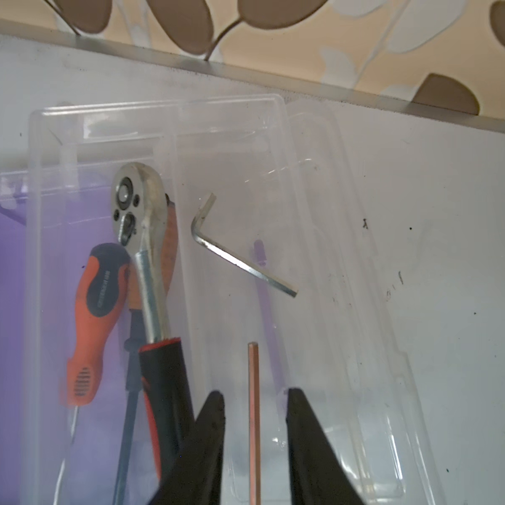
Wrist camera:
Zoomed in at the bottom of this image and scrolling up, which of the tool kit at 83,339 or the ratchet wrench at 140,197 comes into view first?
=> The tool kit
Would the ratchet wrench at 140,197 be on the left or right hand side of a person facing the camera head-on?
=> Right
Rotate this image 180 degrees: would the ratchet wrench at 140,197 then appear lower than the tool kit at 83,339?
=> Yes
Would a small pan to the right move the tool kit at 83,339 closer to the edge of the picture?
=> Yes
